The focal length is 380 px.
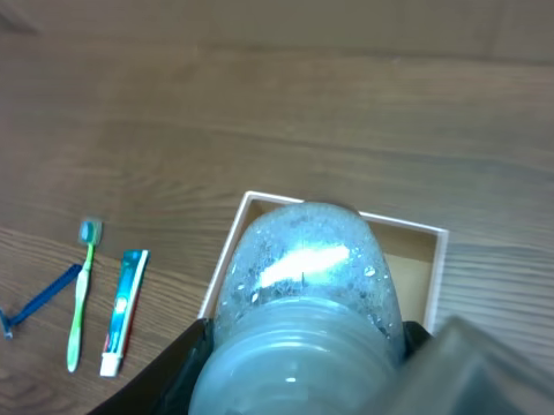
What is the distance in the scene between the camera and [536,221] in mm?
377

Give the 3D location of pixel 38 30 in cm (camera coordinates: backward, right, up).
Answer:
(-74.9, -45.7, 34.1)

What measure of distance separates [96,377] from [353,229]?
1.453ft

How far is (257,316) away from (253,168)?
429 millimetres

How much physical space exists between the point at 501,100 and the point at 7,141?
76.5 centimetres

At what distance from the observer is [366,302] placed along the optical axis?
0.299 feet

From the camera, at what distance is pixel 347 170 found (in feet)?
1.521

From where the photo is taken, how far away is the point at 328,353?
0.073 m

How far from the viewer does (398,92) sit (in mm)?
490

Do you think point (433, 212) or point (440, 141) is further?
point (440, 141)

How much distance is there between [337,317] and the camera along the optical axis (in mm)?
81

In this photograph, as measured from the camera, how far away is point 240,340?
0.078m

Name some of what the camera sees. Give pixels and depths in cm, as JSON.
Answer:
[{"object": "translucent rounded bottle", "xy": [302, 289], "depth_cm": 8.9}]

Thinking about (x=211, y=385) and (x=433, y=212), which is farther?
(x=433, y=212)

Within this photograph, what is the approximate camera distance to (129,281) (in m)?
0.465

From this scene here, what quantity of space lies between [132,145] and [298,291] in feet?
1.810

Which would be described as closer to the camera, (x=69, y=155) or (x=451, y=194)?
(x=451, y=194)

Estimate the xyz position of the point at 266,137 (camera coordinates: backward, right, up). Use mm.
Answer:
(-519, -14, 96)
